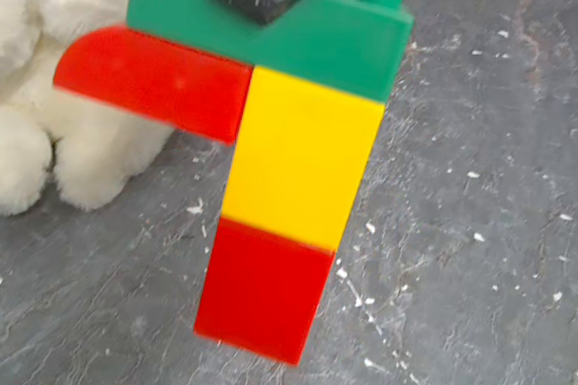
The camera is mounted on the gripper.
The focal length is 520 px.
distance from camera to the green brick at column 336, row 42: 118 millimetres
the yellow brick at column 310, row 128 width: 32 millimetres
